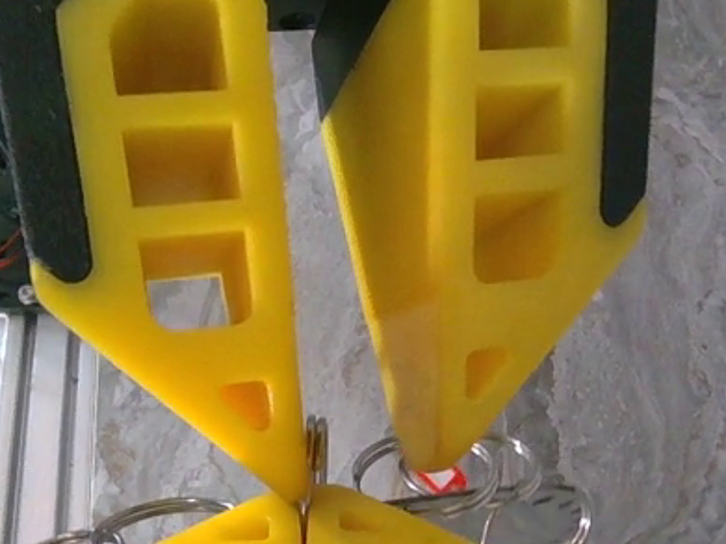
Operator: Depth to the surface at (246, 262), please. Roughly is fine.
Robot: 3 in
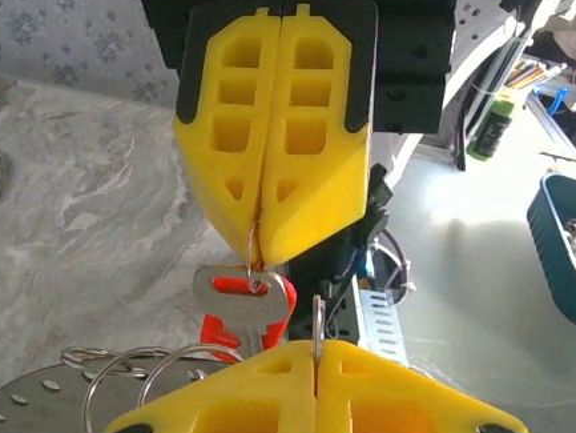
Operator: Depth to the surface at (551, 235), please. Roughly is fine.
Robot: 26 in
